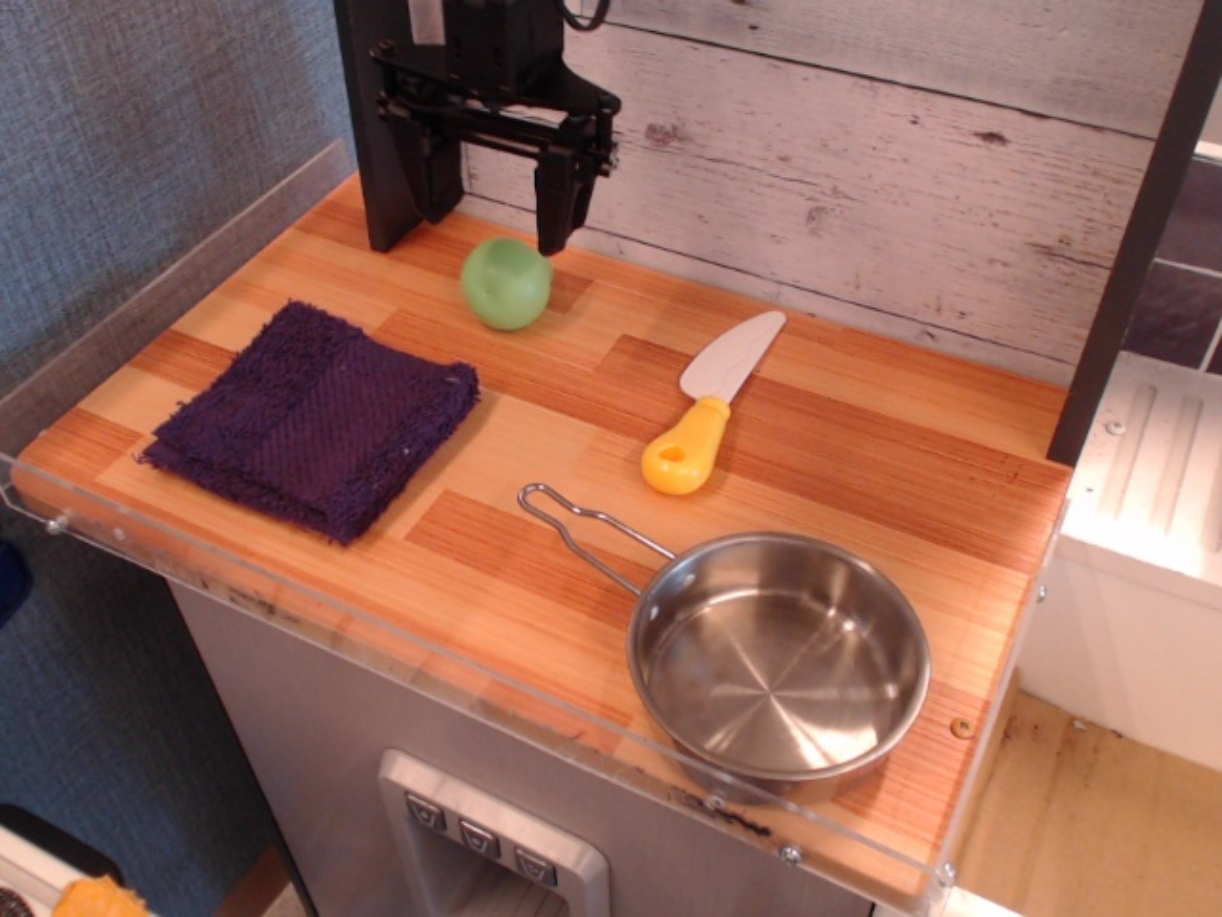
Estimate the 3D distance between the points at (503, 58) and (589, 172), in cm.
5.3
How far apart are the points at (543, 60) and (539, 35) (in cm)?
1.1
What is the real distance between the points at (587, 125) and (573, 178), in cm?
2.0
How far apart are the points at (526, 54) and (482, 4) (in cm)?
2.6
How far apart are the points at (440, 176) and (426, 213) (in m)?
0.016
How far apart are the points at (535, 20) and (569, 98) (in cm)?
3.1
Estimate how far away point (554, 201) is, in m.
0.450
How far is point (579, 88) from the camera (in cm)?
43.7
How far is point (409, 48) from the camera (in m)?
0.458
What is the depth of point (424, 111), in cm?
45.9
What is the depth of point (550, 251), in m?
0.470
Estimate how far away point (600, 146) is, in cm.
43.9
